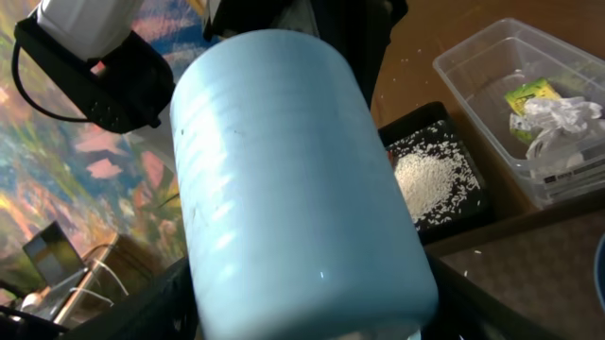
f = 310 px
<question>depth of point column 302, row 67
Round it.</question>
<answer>about 9cm</answer>
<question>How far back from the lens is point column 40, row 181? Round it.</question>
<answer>about 136cm</answer>
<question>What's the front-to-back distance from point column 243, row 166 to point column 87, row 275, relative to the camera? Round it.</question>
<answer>about 125cm</answer>
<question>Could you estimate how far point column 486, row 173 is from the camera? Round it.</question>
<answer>about 44cm</answer>
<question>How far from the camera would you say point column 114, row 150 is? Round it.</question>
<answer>about 124cm</answer>
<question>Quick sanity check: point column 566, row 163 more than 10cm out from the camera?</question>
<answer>yes</answer>
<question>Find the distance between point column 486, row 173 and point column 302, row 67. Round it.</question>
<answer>about 44cm</answer>
